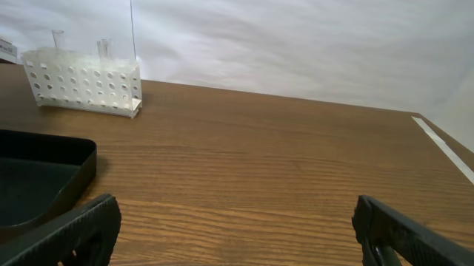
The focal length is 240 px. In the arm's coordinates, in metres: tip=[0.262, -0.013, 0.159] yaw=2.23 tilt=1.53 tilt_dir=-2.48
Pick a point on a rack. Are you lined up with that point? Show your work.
Rack: at (82, 85)
Where the gripper would land if it went straight down: below the image
Offset right in the image ≈ -0.263 m
Offset up in the image ≈ 0.329 m
Image right, in the arm's axes = (cos(yaw), sin(yaw)) = (cos(2.23), sin(2.23)) = (-0.612, 0.790)
Image up, in the arm's axes = (-sin(yaw), cos(yaw)) = (-0.790, -0.612)
Move = offset right * image right + offset up * image up = -0.263 * (-0.612, 0.790) + 0.329 * (-0.790, -0.612) = (-0.099, -0.409) m
Goal = tip + move = (0.262, -0.013) + (-0.099, -0.409) = (0.163, -0.422) m
Distance to move = sqrt((-0.099)^2 + (-0.409)^2) = 0.421 m
Lined up (within 0.02 m)? 0.421 >= 0.02, so no
